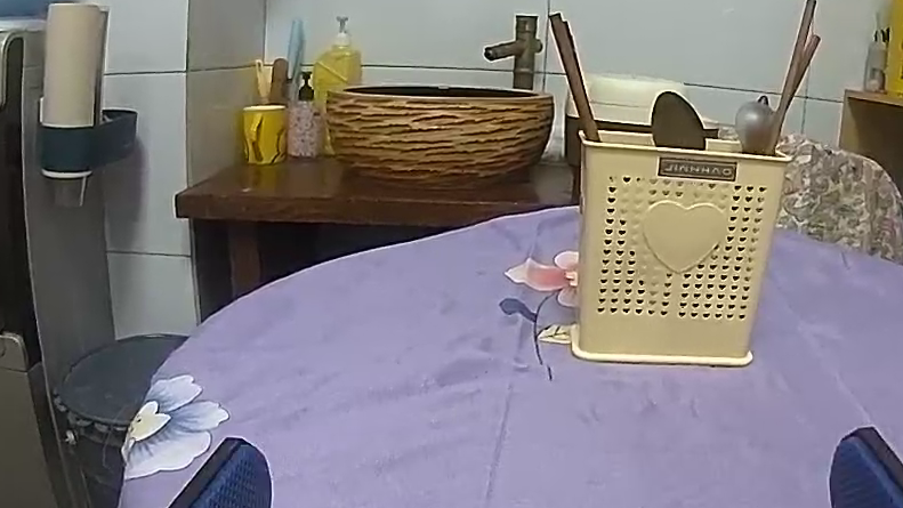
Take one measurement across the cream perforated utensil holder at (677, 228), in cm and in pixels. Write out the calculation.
True size ≈ 13.3 cm
Edges: (580, 243), (768, 258)
Size in pixels = √((768 - 580)² + (258 - 243)²) = 189 px
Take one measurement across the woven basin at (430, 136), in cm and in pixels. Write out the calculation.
True size ≈ 14.1 cm
Edges: (440, 87), (440, 182)
Size in pixels = 182 - 87 = 95 px
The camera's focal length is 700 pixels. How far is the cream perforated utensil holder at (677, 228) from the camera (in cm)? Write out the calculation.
Distance = focal length · true size / size in pixels = 700 · 13.3 / 189 = 49.3 cm
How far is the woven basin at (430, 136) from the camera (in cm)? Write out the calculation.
Distance = focal length · true size / size in pixels = 700 · 14.1 / 95 = 103.9 cm
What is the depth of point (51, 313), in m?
0.83
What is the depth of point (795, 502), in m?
0.33
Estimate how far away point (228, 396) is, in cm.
39.3
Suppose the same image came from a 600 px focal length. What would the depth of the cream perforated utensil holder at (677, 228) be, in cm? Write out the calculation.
Distance = focal length · true size / size in pixels = 600 · 13.3 / 189 = 42.2 cm
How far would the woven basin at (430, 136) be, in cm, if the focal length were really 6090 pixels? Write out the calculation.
Distance = focal length · true size / size in pixels = 6090 · 14.1 / 95 = 903.9 cm
